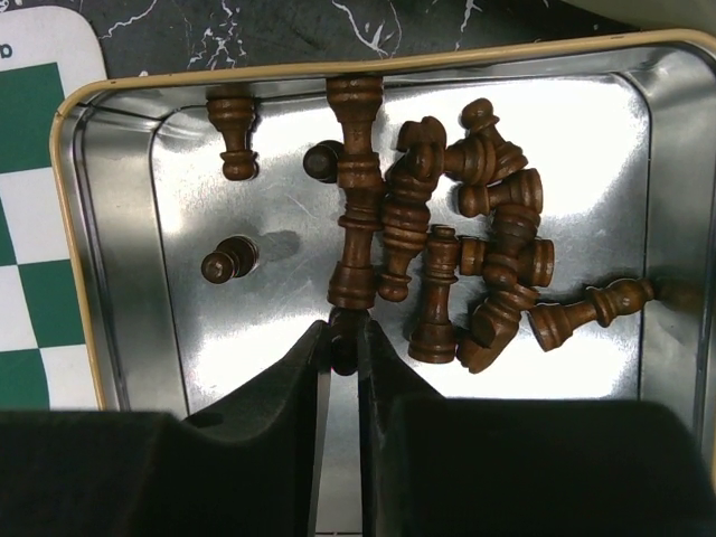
Quick one: depth of the spot at (545, 48)? 11.9 centimetres
Quick one: depth of the spot at (190, 305)? 19.5 centimetres
Quick one: depth of the spot at (299, 483)? 8.1 centimetres
Quick one: depth of the spot at (401, 367)? 10.3 centimetres
Quick one: depth of the spot at (449, 346)? 17.2 centimetres
Quick one: depth of the spot at (31, 316)? 20.7 centimetres
how far the spot at (182, 356) from the spot at (299, 483) 13.3 centimetres
